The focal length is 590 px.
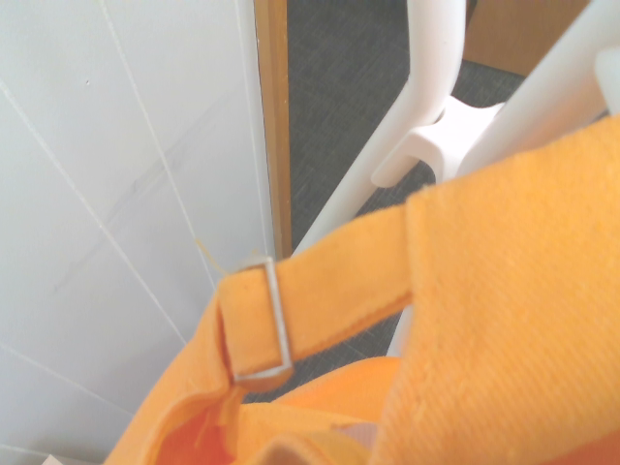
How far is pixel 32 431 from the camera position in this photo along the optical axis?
735 mm

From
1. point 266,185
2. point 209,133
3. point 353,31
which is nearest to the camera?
point 209,133

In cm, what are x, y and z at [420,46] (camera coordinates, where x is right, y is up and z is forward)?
(3.7, 6.1, 20.0)

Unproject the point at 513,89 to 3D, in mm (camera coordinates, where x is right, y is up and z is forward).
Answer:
(556, 378, 1626)

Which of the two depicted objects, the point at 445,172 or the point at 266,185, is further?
the point at 266,185

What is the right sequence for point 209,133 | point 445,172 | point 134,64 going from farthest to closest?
point 209,133 > point 134,64 > point 445,172

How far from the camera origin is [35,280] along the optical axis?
571mm

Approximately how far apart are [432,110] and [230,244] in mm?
769

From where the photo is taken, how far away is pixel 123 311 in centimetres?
76.9

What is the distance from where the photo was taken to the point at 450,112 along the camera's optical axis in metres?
0.223

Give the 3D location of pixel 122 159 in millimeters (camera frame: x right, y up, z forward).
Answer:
(-186, 67, 582)

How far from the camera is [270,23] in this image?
2.131 feet

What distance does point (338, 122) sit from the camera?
1.576 meters

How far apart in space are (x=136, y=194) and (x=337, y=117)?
101.3 centimetres

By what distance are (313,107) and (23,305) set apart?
1.129 meters

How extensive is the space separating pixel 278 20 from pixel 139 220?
0.274 meters

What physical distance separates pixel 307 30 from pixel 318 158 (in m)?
0.417

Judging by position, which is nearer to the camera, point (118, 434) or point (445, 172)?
point (445, 172)

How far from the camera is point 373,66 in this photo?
64.95 inches

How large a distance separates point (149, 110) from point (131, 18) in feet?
0.346

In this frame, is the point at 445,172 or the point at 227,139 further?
the point at 227,139

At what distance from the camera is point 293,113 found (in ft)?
5.191

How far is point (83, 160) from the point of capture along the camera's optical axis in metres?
0.534
